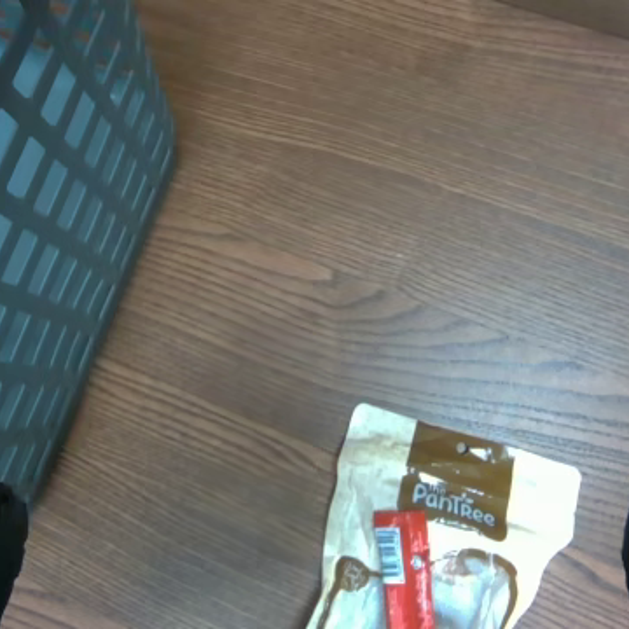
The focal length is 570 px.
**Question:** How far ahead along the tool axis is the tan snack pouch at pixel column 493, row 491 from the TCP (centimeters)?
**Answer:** 21.0 cm.

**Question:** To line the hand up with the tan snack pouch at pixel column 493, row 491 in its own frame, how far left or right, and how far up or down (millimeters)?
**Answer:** Right 116 mm, then down 193 mm.

